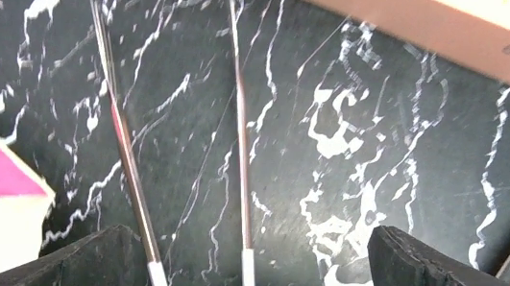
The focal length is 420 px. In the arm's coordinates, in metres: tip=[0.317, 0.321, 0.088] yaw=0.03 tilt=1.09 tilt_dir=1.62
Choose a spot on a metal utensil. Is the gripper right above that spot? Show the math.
Metal utensil: pixel (102, 35)
Going straight down, the gripper lands at: (257, 248)
Error right in the image ~ -0.090 m
Error up in the image ~ 0.124 m
Image right, in the arm's axes = (cos(yaw), sin(yaw)) = (cos(0.03), sin(0.03)) = (1.000, 0.030)
Image up, in the arm's axes = (-sin(yaw), cos(yaw)) = (-0.030, 1.000)
Move = error right * image right + error up * image up = -0.090 * (1.000, 0.030) + 0.124 * (-0.030, 1.000) = (-0.094, 0.121) m
Goal = tip + move = (0.317, 0.321) + (-0.094, 0.121) = (0.223, 0.442) m
Length of the move = sqrt((-0.094)**2 + 0.121**2) = 0.153 m
Lined up (within 0.02 m)? 0.153 >= 0.02, so no
